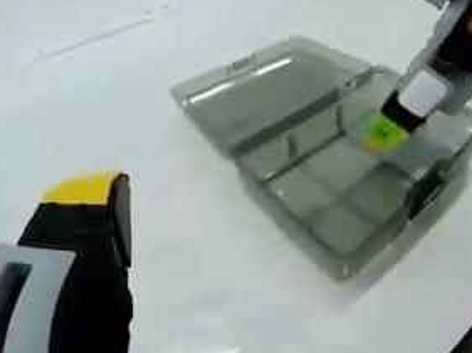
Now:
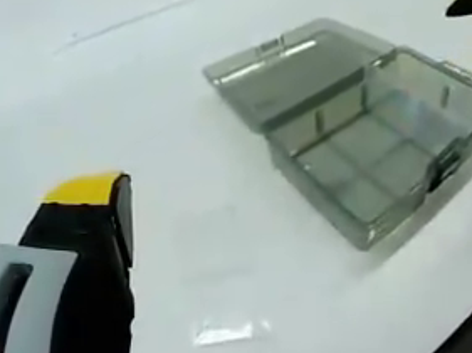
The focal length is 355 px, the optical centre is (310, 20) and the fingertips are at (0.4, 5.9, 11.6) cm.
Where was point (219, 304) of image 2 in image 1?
[195, 337]
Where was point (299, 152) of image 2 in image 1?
[272, 176]
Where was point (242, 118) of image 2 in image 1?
[212, 141]
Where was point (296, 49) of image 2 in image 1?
[268, 68]
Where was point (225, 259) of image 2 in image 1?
[197, 290]
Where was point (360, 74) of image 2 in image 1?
[335, 95]
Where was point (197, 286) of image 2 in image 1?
[170, 318]
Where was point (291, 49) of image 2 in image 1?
[263, 68]
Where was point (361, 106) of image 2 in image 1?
[337, 128]
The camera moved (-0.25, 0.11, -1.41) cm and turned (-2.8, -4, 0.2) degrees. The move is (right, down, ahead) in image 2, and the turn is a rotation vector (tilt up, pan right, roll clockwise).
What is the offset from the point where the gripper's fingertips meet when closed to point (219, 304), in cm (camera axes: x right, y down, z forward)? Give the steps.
In image 1: (195, 337)
Lens distortion: too large to triangulate
Estimated depth ≈ 16.4 cm
Right of the camera ≈ -5.7 cm
Down from the camera ≈ 17.9 cm
From the fingertips = (right, down, depth) − fingertips = (-5.7, 17.9, 16.4) − (0.4, 5.9, 11.6) = (-6.1, 12.0, 4.8) cm
If I closed now, would that point be between the fingertips? no
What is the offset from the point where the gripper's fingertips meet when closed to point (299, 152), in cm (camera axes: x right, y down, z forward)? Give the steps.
In image 1: (272, 176)
Lens distortion: too large to triangulate
Estimated depth ≈ 28.0 cm
Right of the camera ≈ -0.9 cm
Down from the camera ≈ 10.9 cm
From the fingertips = (right, down, depth) − fingertips = (-0.9, 10.9, 28.0) − (0.4, 5.9, 11.6) = (-1.3, 5.0, 16.4) cm
If I closed now, would that point be between the fingertips? no
